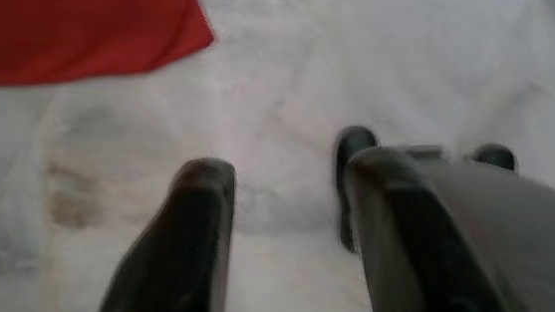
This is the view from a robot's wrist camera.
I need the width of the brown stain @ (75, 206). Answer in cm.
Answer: About 7.8 cm.
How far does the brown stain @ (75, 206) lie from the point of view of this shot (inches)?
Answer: About 25.4 in.
